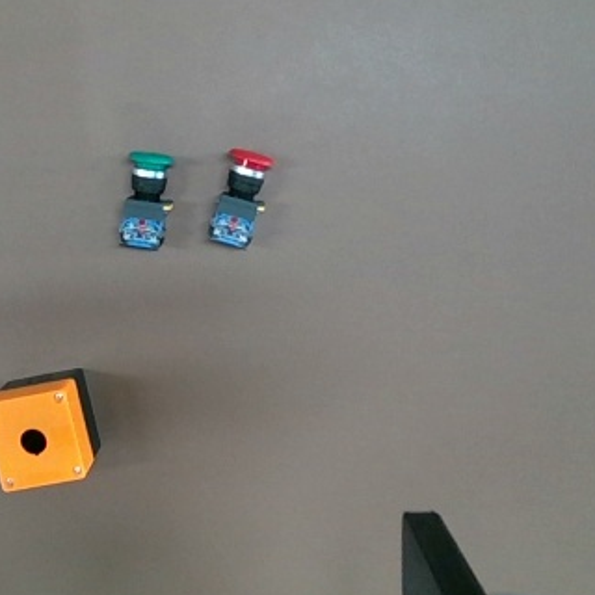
**Question:** What's the depth to the red cap at <257, 160>?
**Answer:** 58.6 centimeters.

**Question:** Figure out whether the red cap at <257, 160> lies left or right of the hand.
**Answer:** Right.

**Question:** In the gripper's frame, what's the up/down move from the current aim to the red cap at <257, 160>?
**Answer:** Up 9.5 centimeters.

